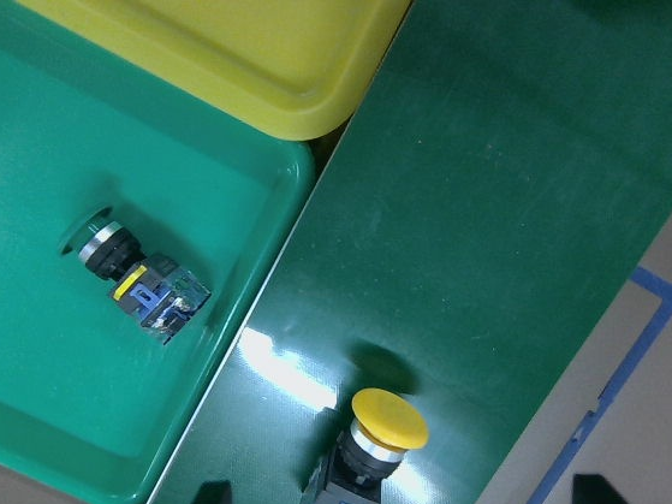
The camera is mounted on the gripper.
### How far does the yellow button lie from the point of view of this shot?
25.4 cm

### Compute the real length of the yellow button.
3.7 cm

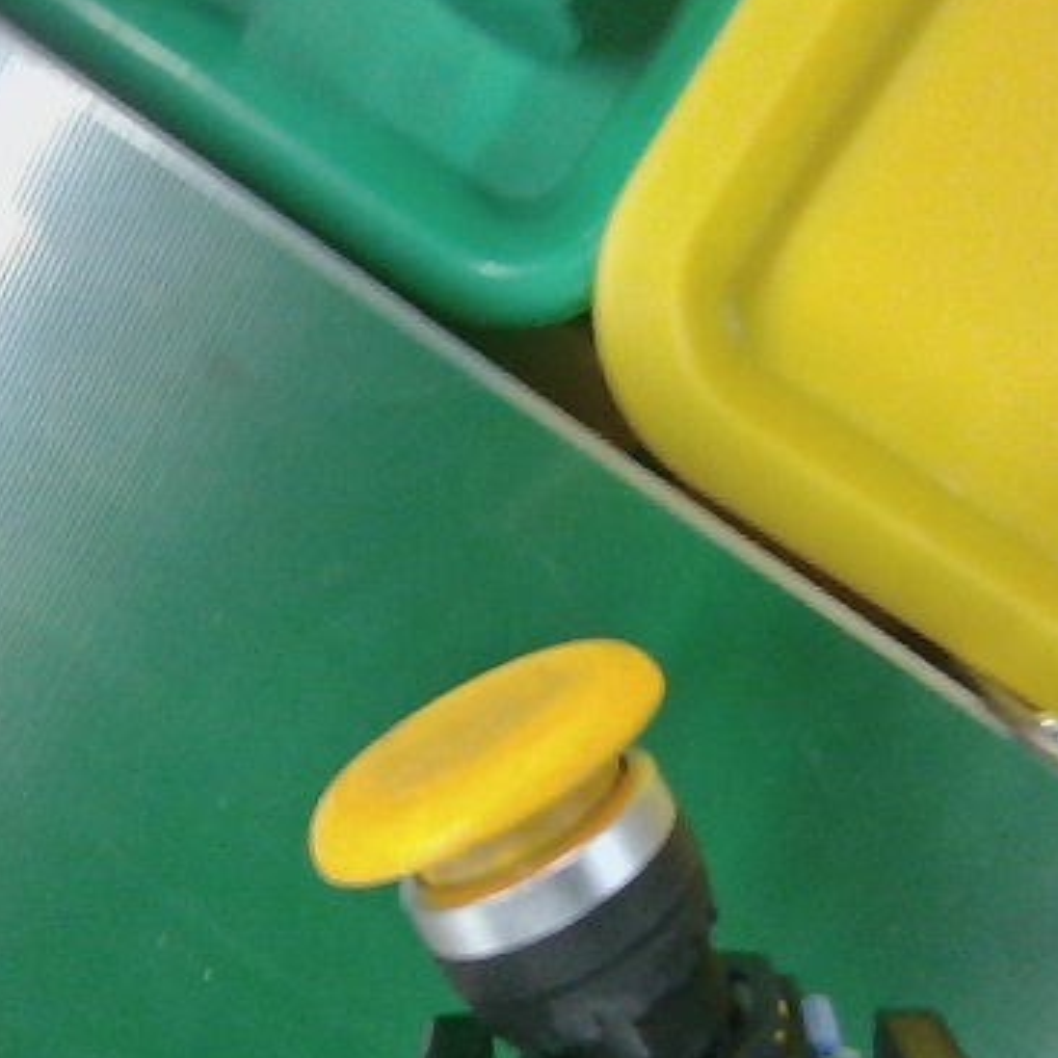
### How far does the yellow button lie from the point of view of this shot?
13.8 cm

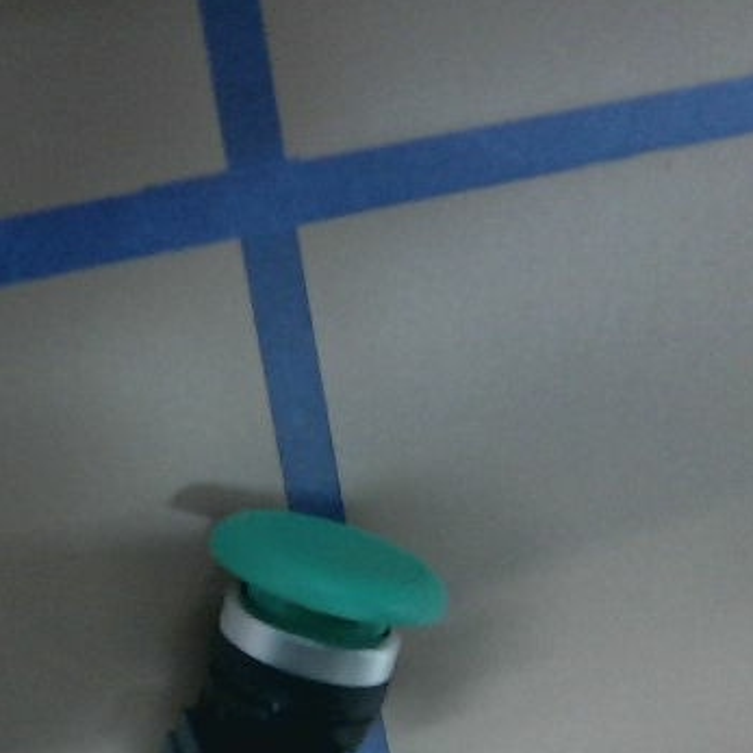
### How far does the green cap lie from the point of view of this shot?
15.4 cm

